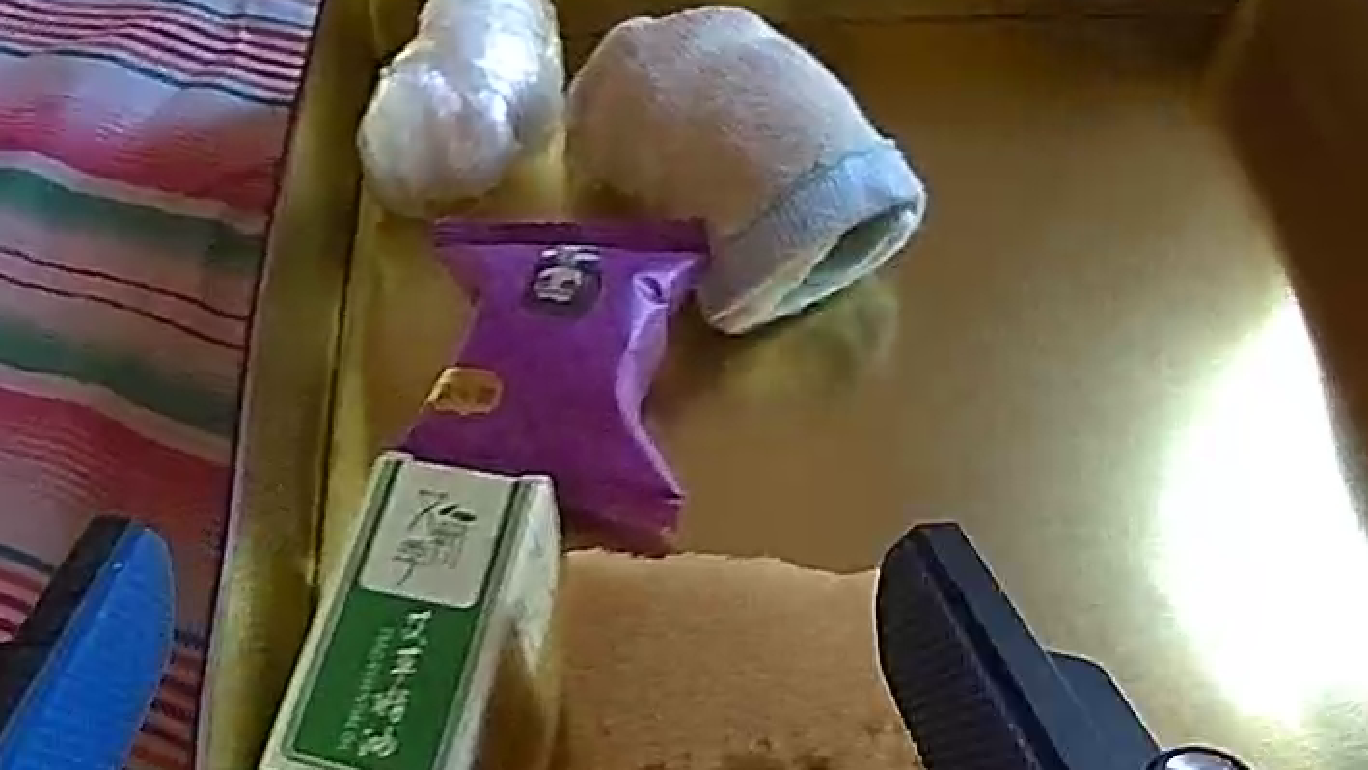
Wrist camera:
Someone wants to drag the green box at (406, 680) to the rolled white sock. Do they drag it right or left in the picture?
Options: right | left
right
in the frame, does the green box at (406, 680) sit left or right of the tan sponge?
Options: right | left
left
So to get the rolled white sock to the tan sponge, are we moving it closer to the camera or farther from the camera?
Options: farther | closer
closer
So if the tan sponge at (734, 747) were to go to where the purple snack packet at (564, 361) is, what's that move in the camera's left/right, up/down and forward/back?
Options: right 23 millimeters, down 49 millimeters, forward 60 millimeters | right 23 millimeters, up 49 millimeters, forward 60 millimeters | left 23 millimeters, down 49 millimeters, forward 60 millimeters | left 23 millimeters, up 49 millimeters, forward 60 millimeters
left 23 millimeters, up 49 millimeters, forward 60 millimeters
